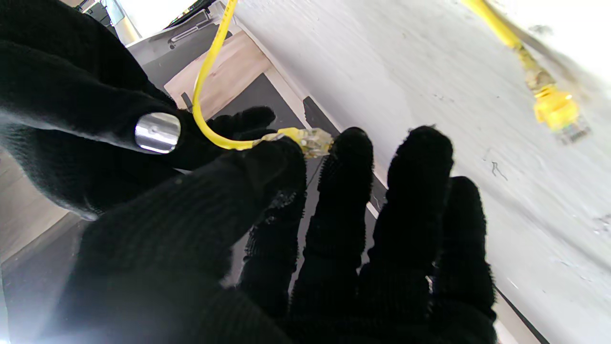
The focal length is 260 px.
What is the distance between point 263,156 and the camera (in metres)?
0.09

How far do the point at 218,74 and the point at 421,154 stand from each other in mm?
841

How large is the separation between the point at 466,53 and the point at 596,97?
67mm

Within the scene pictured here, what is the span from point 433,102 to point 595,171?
114mm

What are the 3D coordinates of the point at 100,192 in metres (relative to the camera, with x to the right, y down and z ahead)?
(-0.105, 0.009, 0.133)

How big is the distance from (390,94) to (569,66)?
17.2 centimetres

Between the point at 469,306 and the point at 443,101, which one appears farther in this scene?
the point at 443,101

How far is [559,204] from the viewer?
0.584ft

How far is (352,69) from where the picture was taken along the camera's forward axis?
31.7 centimetres

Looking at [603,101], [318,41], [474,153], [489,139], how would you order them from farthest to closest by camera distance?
[318,41], [474,153], [489,139], [603,101]

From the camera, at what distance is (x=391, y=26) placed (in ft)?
0.64

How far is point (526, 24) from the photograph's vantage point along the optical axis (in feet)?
0.38

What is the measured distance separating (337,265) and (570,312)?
33.6cm

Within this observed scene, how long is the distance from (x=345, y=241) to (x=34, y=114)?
0.426 feet

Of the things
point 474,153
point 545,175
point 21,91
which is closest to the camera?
point 21,91

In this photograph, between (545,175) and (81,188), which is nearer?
(81,188)

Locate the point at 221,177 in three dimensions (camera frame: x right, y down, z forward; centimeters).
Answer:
(-2.2, 0.1, 7.0)

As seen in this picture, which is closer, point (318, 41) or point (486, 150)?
point (486, 150)

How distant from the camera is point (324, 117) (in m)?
0.65

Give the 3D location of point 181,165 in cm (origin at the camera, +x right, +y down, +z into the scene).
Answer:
(-7.0, -0.5, 14.7)

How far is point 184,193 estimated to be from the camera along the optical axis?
0.06m

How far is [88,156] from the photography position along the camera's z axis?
0.13m

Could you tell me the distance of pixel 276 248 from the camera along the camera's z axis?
129mm
